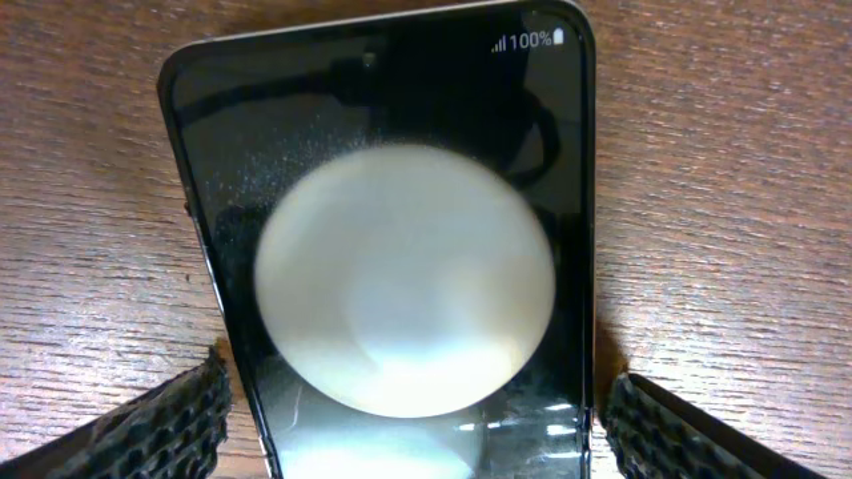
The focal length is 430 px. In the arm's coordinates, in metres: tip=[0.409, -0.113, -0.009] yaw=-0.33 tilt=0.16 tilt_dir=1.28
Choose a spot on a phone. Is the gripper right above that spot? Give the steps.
Phone: at (462, 80)
Spot straight below the gripper: (422, 393)
Offset right in the picture ≈ 0.006 m
Offset up in the picture ≈ 0.066 m
Picture right, in the arm's axes = (cos(yaw), sin(yaw)) = (cos(-0.33), sin(-0.33)) = (0.946, -0.324)
Picture up, in the arm's axes = (-sin(yaw), cos(yaw)) = (0.324, 0.946)
Move = offset right * picture right + offset up * picture up = 0.006 * (0.946, -0.324) + 0.066 * (0.324, 0.946) = (0.027, 0.060) m
Target = tip + move = (0.409, -0.113) + (0.027, 0.060) = (0.436, -0.053) m
Length of the move = sqrt(0.027^2 + 0.060^2) = 0.066 m
Lined up (within 0.02 m)? 0.066 >= 0.02, so no
